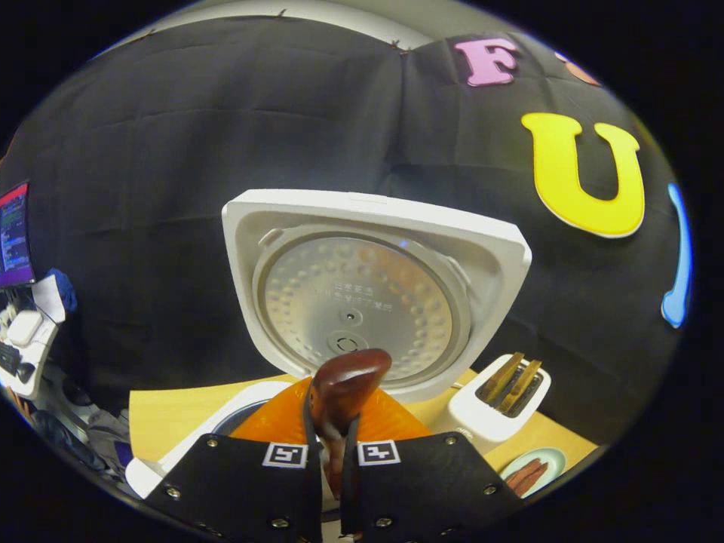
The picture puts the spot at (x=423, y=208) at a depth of 145mm.
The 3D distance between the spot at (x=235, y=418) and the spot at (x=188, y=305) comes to 737mm.
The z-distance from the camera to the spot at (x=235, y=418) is 171mm.
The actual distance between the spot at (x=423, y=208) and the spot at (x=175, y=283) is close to 860mm.
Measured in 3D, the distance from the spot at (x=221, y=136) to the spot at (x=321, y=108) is 367mm.
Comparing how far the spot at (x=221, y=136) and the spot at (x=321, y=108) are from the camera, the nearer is the spot at (x=221, y=136).
